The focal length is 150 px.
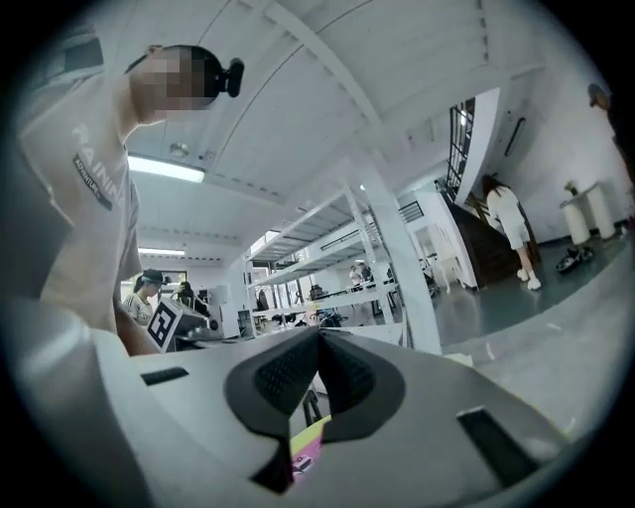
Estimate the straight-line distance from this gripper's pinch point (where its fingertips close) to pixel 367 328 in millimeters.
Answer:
1691

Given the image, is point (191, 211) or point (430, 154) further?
point (430, 154)

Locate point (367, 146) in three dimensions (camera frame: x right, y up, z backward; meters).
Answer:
(0.622, 1.336, -1.645)

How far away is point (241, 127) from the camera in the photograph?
125.8cm

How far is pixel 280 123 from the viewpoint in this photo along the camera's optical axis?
135.9 centimetres

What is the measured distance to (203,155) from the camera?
54.22 inches

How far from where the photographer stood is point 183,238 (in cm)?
271.9

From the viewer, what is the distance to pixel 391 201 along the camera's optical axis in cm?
136.7

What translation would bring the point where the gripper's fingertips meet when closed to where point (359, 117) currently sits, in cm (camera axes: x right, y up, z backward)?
(50.9, 169.9, -135.1)

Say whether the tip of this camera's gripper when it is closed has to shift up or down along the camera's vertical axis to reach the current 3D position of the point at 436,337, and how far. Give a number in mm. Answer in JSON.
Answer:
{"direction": "down", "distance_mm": 712}

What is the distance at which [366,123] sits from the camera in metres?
1.548

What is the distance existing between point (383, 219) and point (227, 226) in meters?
3.200

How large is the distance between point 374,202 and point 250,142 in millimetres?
1619

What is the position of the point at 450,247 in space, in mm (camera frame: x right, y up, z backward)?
(3260, 65, -2992)

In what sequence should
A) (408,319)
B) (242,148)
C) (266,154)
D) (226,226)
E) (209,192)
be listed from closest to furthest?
(408,319) → (242,148) → (266,154) → (209,192) → (226,226)

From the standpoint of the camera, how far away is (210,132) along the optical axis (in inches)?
45.77

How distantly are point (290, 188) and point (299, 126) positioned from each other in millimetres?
1131

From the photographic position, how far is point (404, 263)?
1.254 m

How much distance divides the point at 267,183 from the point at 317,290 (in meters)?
4.365

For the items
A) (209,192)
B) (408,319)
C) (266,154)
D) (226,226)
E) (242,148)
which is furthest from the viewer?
(226,226)

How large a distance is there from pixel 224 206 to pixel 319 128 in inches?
81.91

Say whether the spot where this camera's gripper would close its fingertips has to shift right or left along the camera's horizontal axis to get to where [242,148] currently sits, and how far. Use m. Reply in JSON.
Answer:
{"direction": "left", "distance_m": 0.934}

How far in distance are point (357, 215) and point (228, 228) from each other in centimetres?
317.0

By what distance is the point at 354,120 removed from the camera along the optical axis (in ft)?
4.892

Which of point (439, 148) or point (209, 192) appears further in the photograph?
point (439, 148)

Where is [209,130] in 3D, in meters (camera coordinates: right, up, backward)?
(-1.187, 1.302, -1.139)
